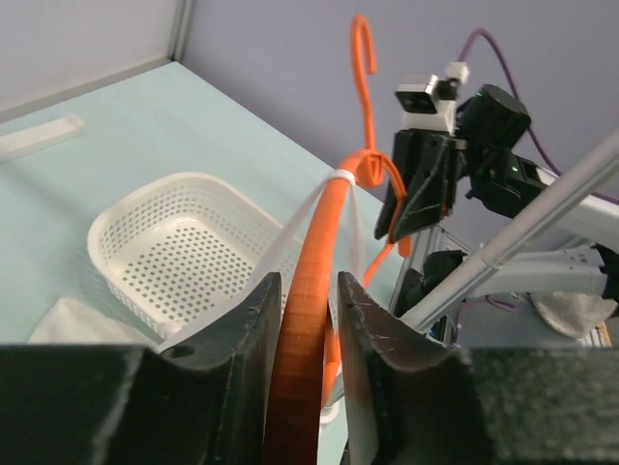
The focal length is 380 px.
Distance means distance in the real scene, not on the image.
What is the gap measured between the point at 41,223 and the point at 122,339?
0.673ft

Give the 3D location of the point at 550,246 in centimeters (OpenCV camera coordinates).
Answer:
(55.4, 2.6, 87.1)

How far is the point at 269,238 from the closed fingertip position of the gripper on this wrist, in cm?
46.4

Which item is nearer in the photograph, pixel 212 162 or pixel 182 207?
pixel 182 207

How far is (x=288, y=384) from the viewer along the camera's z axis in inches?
3.99

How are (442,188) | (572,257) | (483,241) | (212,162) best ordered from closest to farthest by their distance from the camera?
1. (442,188)
2. (572,257)
3. (212,162)
4. (483,241)

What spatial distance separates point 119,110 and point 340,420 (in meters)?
0.673

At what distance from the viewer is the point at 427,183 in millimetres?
400

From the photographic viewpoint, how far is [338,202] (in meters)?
0.160

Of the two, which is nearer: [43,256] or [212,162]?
[43,256]

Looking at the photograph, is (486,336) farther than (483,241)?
No

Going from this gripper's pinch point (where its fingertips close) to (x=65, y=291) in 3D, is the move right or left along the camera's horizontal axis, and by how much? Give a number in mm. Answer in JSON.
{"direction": "left", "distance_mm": 314}

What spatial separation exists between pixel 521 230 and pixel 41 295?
526 millimetres

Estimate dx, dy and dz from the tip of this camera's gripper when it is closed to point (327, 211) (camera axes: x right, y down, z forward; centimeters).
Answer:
(0.8, -2.7, 0.4)

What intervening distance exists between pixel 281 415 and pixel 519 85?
0.817m

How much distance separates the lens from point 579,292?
0.565 metres

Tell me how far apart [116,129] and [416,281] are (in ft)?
2.103

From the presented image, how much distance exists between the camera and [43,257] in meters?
0.491

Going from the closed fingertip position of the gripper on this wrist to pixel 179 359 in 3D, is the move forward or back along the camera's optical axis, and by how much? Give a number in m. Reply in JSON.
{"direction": "back", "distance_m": 0.081}

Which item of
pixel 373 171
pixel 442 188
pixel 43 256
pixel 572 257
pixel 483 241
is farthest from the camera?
pixel 483 241

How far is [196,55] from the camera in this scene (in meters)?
0.926

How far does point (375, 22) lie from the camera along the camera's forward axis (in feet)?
2.455

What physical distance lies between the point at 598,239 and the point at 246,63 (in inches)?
30.91

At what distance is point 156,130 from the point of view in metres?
0.727

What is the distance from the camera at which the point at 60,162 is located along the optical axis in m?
0.590

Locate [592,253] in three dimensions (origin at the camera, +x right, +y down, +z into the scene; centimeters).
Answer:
(42.3, 2.7, 56.6)

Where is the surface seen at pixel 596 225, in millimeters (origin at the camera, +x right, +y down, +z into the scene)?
(381, -14, 502)
